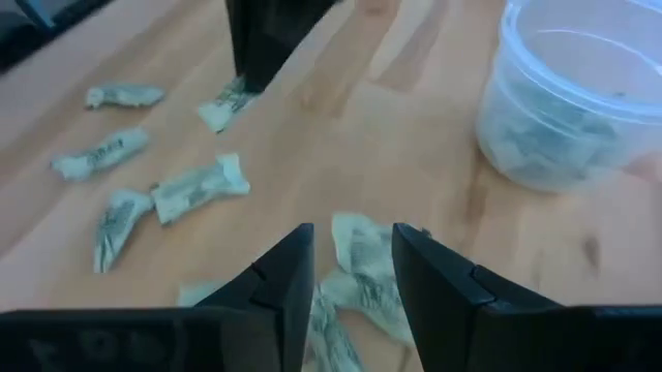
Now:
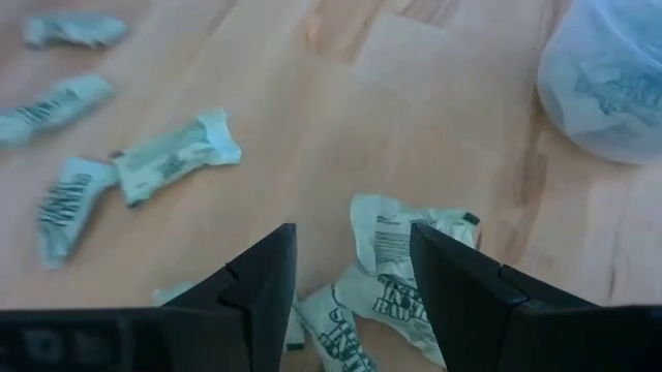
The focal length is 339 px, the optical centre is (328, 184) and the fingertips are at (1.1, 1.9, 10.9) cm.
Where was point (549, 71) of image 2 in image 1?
[484, 125]
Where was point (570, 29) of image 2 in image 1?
[493, 95]
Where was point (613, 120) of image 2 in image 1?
[529, 159]
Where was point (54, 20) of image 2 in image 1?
[109, 88]
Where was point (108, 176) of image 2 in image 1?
[146, 202]
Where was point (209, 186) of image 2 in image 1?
[225, 210]
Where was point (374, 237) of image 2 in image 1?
[351, 245]
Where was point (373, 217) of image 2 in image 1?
[349, 230]
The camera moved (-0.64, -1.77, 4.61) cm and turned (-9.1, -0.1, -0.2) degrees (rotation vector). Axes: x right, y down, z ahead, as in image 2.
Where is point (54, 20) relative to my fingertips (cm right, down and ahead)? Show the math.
Same point in image 1: (109, 88)
Lens distortion: small
Without the rotation = (109, 88) rotated by (9.1, 0.1, 0.2) degrees = (97, 26)
Parallax in x = 97 - 54 = 43 px
Pixels from centre = 97 - 328 = -231 px
Depth = (focal length * move right - pixels from centre * move ahead) / parallax = (339 * (-0.64) - (-231) * 4.61) / 43 = (-216.96 - (-1064.91)) / 43 = 847.95 / 43 = 19.7 cm
Right of the camera: about -16.2 cm
Down from the camera: about -9.7 cm
From the fingertips = (right, down, depth) - fingertips = (-16.2, -9.7, 19.7) - (1.1, 1.9, 10.9) = (-17.3, -11.6, 8.8) cm
Would closing now pinch that exact spot? no
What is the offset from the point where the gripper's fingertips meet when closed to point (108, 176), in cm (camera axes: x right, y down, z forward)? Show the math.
Same point in image 1: (146, 202)
Lens distortion: small
Without the rotation = (146, 202) rotated by (9.1, 0.1, 0.2) degrees = (146, 147)
Parallax in x = 146 - 108 = 38 px
Pixels from centre = 146 - 328 = -182 px
Depth = (focal length * move right - pixels from centre * move ahead) / parallax = (339 * (-0.64) - (-182) * 4.61) / 38 = (-216.96 - (-839.02)) / 38 = 622.06 / 38 = 16.4 cm
Right of the camera: about -10.8 cm
Down from the camera: about -0.4 cm
From the fingertips = (right, down, depth) - fingertips = (-10.8, -0.4, 16.4) - (1.1, 1.9, 10.9) = (-11.9, -2.3, 5.5) cm
Would closing now pinch that exact spot? no
